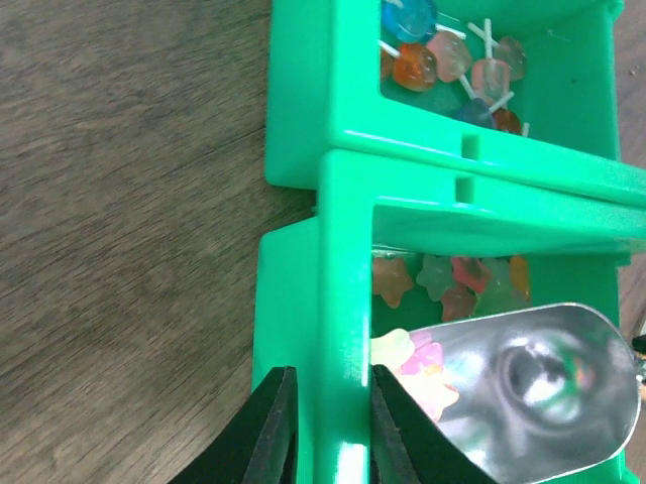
If the shiny silver metal scoop located at (546,408) slid straight toward the gripper, which way would it move across this image, right or left?
left

Say the shiny silver metal scoop located at (546,408) is blown leftward. Does it drift toward the middle or the edge of the image?
the middle

